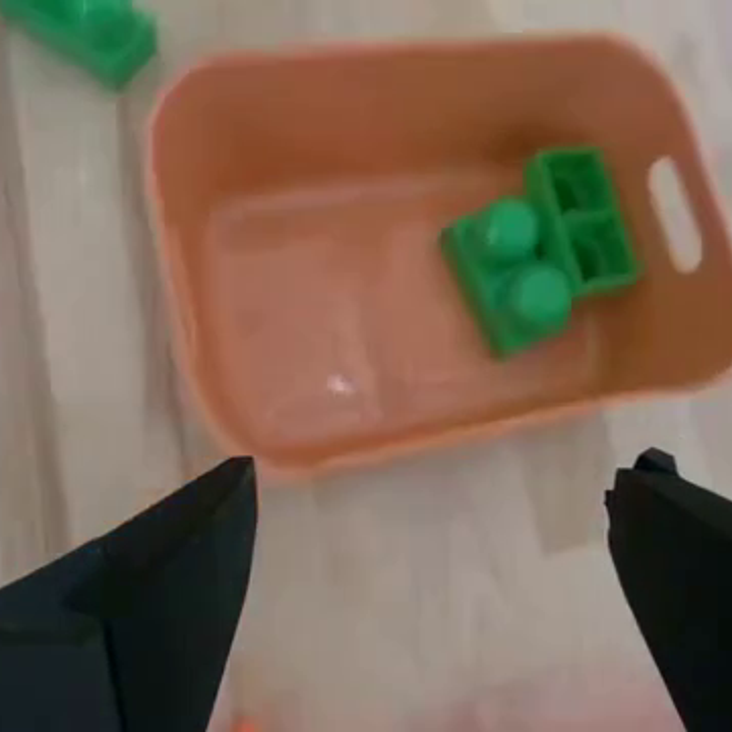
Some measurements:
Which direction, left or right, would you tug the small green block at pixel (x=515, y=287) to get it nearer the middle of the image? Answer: left
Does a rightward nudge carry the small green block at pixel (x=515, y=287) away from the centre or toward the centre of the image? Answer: away from the centre
